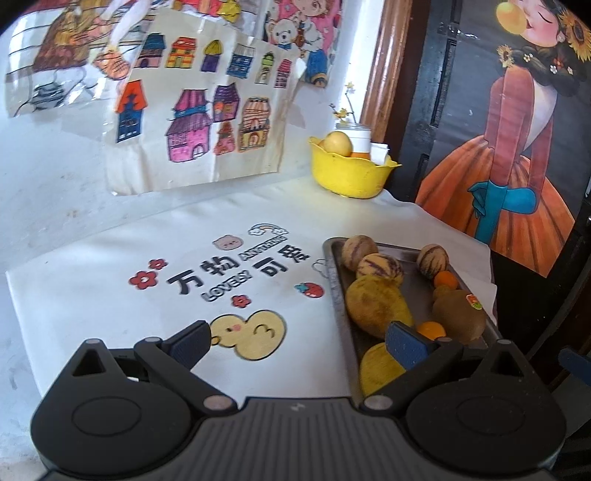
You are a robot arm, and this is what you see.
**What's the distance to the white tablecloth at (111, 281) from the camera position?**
The white tablecloth at (111, 281) is at a depth of 9.4 inches.

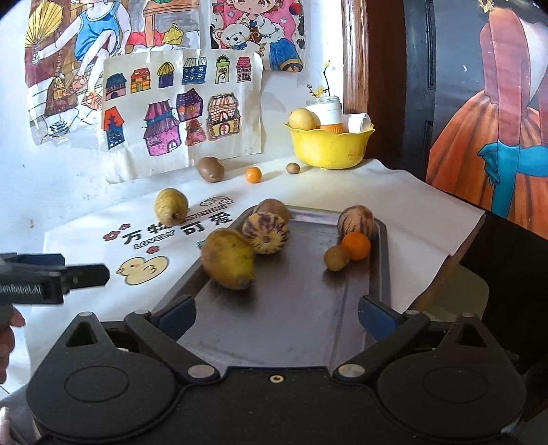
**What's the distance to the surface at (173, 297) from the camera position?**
The surface at (173, 297) is at a depth of 9.0 inches.

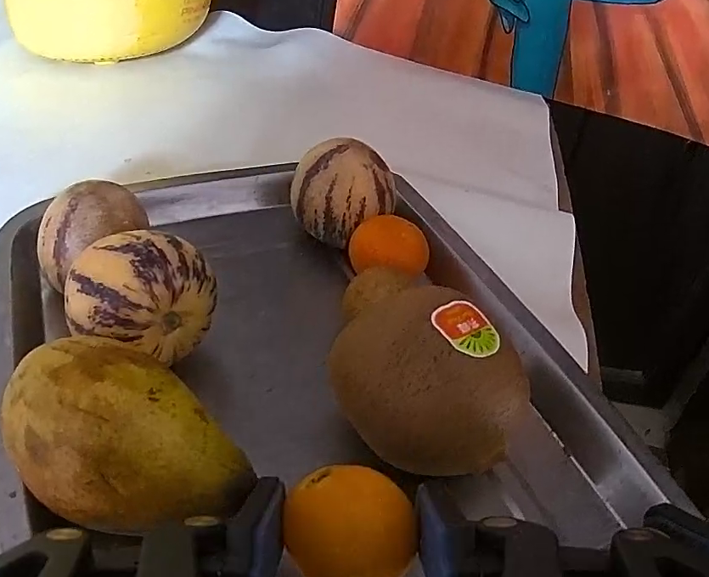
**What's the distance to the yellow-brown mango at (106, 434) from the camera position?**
The yellow-brown mango at (106, 434) is at a depth of 5.6 inches.

